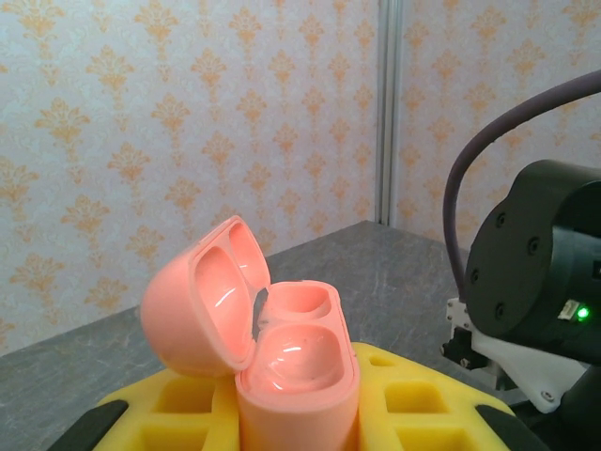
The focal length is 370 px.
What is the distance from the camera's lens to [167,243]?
0.594 meters

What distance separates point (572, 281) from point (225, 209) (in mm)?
576

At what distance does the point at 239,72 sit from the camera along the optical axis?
23.72 inches

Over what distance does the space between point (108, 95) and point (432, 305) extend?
0.541 meters

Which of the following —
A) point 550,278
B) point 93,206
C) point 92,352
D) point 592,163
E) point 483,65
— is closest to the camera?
point 550,278

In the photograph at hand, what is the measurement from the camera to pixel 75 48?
1.493ft

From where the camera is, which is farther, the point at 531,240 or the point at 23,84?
the point at 23,84

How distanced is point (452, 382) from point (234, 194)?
0.605 meters

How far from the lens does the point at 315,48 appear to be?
2.258ft

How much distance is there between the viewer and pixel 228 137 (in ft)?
2.029

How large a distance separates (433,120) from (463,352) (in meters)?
0.636

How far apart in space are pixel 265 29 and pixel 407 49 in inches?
12.92

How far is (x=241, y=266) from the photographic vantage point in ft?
0.317

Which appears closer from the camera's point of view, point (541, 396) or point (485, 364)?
point (541, 396)

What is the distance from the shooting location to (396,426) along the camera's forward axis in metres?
0.056

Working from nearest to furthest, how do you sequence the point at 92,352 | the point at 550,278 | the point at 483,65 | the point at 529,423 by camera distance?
1. the point at 550,278
2. the point at 529,423
3. the point at 92,352
4. the point at 483,65

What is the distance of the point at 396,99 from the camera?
0.811 metres

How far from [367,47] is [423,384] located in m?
0.821

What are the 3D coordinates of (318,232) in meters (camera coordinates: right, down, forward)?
(0.050, 0.013, 0.810)

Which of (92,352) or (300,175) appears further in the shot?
(300,175)

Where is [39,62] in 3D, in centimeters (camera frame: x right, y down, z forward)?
(-30.5, -19.6, 43.6)

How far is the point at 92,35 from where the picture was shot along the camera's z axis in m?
0.463

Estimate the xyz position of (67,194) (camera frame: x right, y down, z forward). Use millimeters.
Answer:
(-304, -43, 487)
